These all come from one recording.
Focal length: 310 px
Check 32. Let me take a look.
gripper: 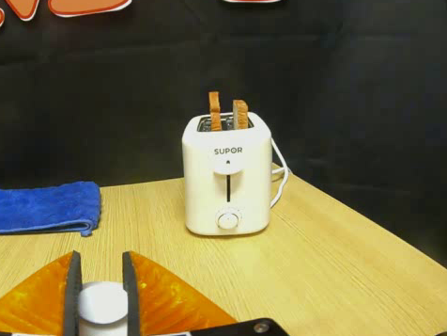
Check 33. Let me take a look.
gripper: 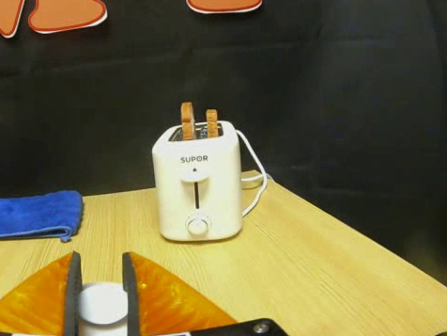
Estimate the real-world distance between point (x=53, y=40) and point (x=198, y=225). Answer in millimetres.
406 mm

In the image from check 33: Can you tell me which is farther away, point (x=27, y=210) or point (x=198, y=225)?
Point (x=27, y=210)

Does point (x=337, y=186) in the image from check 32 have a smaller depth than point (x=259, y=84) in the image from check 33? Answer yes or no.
No

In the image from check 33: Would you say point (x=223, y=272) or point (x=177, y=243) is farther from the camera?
Point (x=177, y=243)

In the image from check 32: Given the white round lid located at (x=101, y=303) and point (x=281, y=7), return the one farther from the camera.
Point (x=281, y=7)

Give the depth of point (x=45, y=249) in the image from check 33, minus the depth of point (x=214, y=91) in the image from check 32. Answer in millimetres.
-157 mm

